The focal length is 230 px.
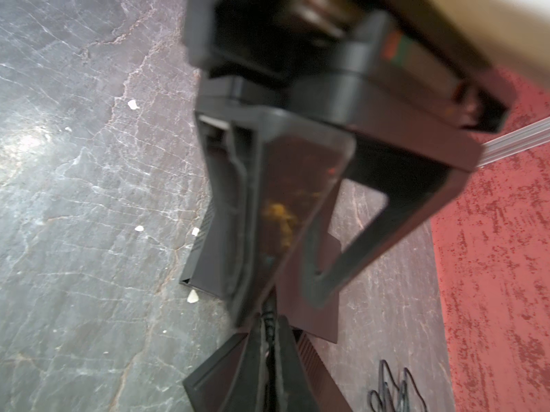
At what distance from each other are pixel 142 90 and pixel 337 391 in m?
0.305

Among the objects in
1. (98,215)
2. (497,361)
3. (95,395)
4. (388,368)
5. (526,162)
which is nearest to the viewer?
(95,395)

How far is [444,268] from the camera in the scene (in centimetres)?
55.0

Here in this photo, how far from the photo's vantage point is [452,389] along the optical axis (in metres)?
0.431

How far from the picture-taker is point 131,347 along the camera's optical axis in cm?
14.7

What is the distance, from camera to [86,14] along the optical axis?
18.8cm

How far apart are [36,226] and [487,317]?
64.6 centimetres

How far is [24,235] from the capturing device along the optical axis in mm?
129

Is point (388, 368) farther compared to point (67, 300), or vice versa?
point (388, 368)

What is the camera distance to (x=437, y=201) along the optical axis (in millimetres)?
84

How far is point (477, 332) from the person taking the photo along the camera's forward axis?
0.450m

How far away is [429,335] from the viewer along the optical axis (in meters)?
0.414

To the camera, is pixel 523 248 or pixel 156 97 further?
pixel 523 248

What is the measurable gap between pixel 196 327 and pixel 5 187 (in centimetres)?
14.5

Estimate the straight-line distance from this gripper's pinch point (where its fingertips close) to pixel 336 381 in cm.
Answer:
21.0

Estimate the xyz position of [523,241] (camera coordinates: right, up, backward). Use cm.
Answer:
(47.9, -6.4, -47.3)

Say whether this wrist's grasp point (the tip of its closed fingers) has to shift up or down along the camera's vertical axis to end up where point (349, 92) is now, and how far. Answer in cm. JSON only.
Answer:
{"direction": "up", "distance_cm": 6.9}

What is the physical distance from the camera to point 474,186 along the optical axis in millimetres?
602

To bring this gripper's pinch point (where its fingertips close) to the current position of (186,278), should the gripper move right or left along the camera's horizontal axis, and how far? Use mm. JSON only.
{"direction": "left", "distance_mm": 64}

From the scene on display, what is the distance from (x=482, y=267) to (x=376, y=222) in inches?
22.33

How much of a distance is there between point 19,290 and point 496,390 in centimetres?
60.9

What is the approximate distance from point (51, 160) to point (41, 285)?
0.074m

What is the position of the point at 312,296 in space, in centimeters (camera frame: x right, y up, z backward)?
(1.8, -4.2, -11.9)

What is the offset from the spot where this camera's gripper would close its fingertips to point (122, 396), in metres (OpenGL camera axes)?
(-0.086, -0.060, -0.043)

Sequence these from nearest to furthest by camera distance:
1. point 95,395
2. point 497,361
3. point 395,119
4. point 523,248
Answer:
point 395,119
point 95,395
point 497,361
point 523,248

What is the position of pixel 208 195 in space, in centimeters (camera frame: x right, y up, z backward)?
(-6.3, 0.9, -21.5)

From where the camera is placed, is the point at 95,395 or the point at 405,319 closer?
the point at 95,395
